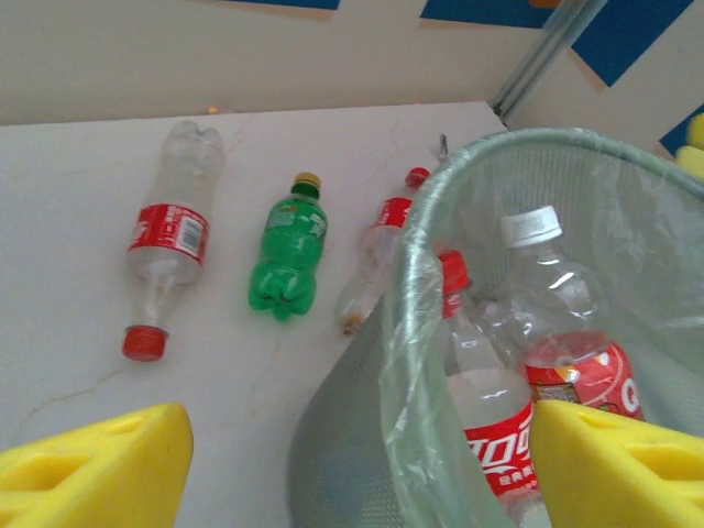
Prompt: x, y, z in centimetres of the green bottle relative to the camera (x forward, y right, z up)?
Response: 37.5, -6.1, -1.7

